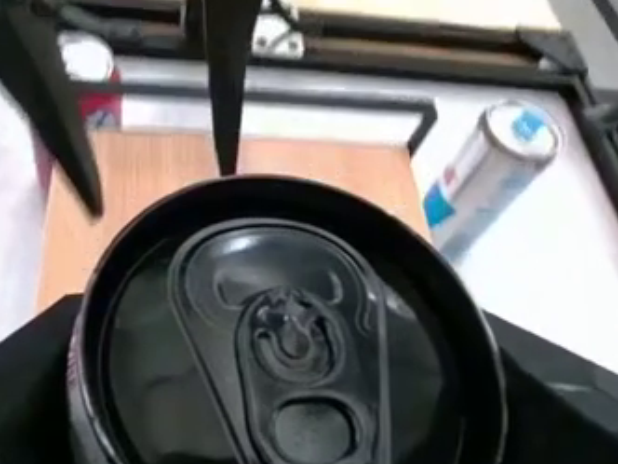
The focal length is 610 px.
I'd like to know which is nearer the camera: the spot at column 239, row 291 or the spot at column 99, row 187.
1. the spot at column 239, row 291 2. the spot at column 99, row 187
1
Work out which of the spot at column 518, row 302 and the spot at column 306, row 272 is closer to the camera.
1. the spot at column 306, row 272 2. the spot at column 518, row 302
1
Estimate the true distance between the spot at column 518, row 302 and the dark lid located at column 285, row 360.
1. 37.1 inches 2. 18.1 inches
2
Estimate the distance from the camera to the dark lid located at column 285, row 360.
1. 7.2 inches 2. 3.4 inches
2
